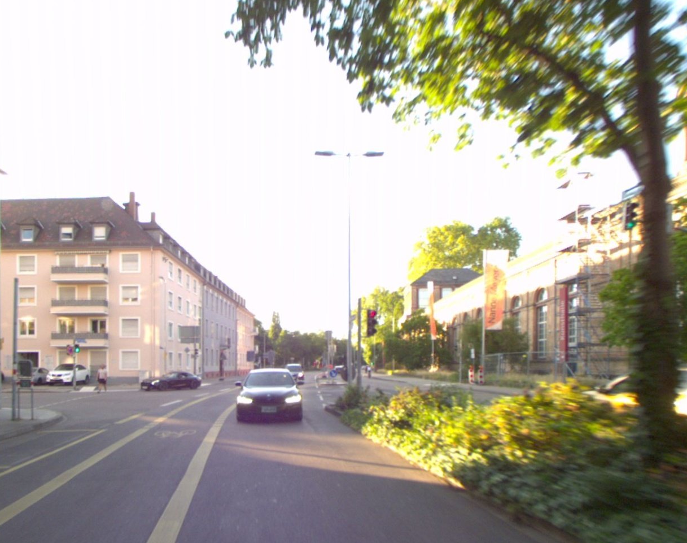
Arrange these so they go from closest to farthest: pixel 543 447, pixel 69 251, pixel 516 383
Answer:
pixel 543 447, pixel 516 383, pixel 69 251

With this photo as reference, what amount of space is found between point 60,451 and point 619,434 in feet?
31.8

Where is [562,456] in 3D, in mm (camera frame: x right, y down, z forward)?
(2250, 1973, 5663)

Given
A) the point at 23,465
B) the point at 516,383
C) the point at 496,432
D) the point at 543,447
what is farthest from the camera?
the point at 516,383

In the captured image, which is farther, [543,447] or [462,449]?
[462,449]

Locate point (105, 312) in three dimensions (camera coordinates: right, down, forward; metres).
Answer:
(-19.20, 3.07, 38.63)

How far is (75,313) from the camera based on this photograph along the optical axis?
38447 millimetres

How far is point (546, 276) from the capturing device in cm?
4455

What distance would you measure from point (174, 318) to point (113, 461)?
37.6 metres

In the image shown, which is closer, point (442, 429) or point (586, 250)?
point (442, 429)

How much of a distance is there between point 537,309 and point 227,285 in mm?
43244

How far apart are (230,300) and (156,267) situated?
31692 mm

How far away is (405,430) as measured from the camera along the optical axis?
9768 mm

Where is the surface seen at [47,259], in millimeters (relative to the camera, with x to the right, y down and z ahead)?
(-24609, -1246, 39849)

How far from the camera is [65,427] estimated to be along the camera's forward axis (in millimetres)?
13278

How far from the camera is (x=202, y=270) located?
194ft

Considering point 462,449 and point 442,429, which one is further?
point 442,429

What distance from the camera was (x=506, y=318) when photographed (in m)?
43.9

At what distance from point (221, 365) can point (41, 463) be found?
58.5 meters

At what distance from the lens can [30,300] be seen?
39.2m

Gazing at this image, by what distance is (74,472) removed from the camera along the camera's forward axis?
728 cm

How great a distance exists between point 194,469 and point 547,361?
39.6 meters

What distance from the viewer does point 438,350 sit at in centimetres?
6601
